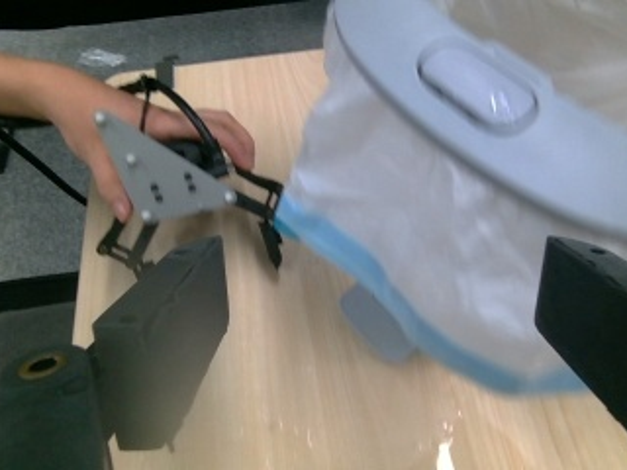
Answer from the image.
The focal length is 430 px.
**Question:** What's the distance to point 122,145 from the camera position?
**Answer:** 26.6 centimeters.

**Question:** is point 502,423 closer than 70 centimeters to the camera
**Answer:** Yes.

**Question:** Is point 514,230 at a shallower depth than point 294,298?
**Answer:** Yes.

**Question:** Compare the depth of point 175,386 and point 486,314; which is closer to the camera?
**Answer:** Point 175,386.

